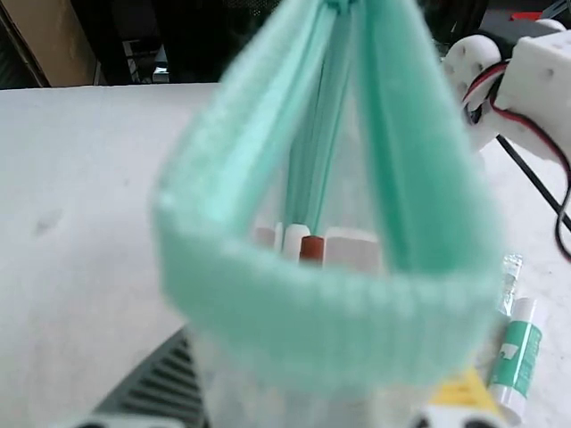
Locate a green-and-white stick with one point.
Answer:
(517, 352)

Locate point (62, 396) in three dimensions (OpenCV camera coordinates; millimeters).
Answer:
(-116, 101, 220)

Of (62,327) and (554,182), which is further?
(554,182)

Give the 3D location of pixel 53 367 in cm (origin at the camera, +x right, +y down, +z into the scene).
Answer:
(-12.5, 8.9, 22.9)

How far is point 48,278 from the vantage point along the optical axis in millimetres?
262

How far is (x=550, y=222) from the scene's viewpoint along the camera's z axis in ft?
1.086

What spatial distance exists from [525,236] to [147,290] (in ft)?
0.938

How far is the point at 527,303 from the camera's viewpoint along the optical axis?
0.910 feet

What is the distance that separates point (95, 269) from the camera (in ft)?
0.883

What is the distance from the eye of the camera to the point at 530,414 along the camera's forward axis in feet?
0.767

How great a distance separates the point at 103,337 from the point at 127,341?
14mm

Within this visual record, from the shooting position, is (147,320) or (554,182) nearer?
(147,320)

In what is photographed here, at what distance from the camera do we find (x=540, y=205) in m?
0.343

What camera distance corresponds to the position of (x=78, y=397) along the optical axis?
221 millimetres

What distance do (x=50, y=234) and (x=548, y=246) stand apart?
0.368 meters

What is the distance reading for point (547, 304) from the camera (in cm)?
28.2

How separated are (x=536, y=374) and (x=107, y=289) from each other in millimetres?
274
